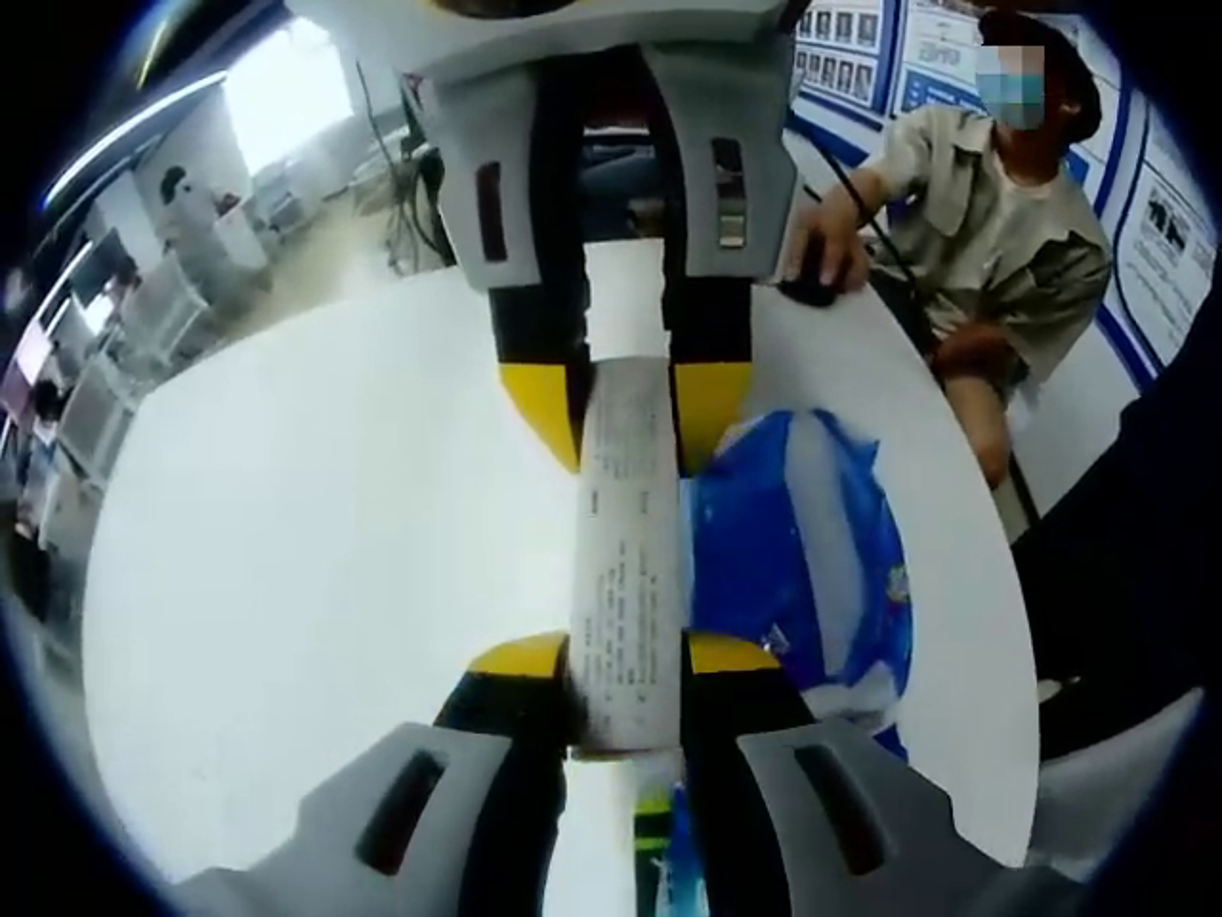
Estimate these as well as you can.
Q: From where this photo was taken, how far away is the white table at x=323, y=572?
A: 7.2 inches
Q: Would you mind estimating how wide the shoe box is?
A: 1.1 inches
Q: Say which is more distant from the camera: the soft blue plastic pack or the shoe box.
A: The soft blue plastic pack
